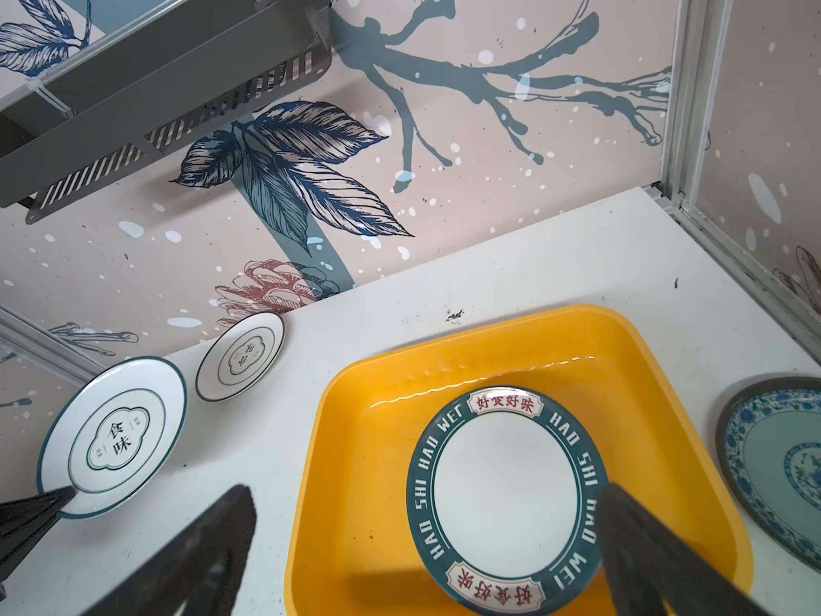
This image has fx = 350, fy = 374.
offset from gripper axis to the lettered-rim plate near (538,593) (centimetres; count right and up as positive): [+8.2, -20.1]
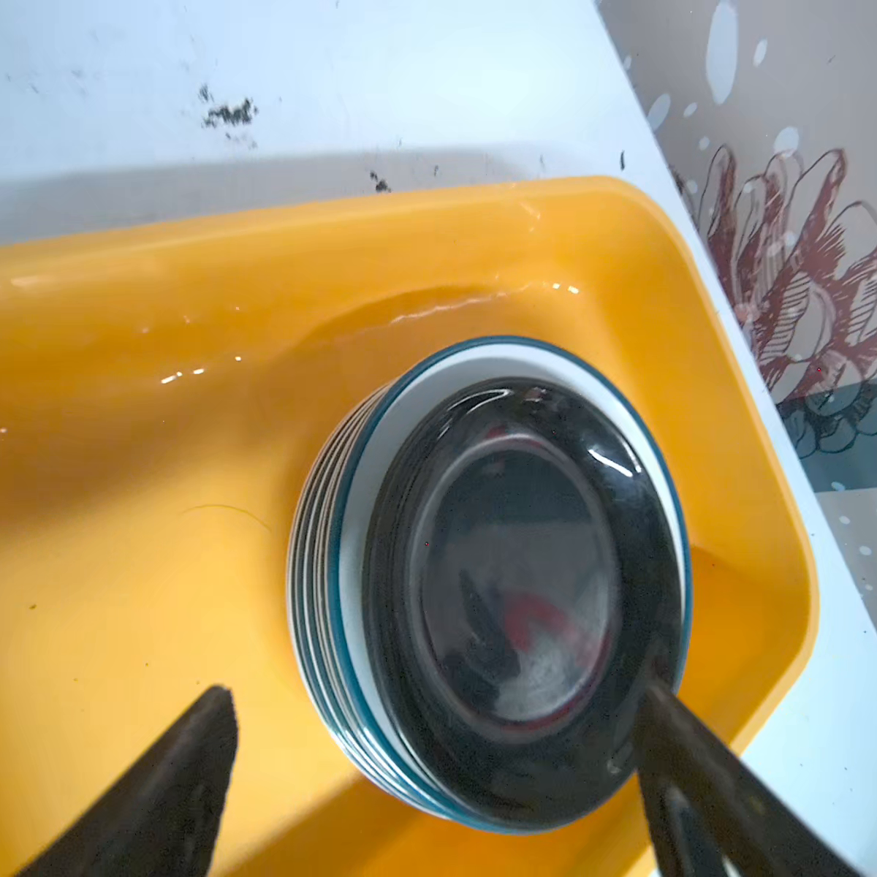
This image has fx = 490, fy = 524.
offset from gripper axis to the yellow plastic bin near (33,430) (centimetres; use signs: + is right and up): [-14.4, +0.7]
